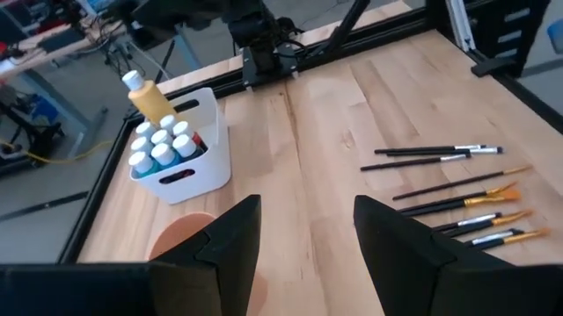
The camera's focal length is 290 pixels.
**Question:** If someone said the white-capped bottle located at (143, 165) is to the right of the thin dark-handled paintbrush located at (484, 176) in this photo, would they be right?
**Answer:** No.

**Question:** From the camera's view, does putting your hand on the left side of the thin dark-handled paintbrush and pushing move the thin dark-handled paintbrush toward the white-capped bottle located at (143, 165)?
**Answer:** No.

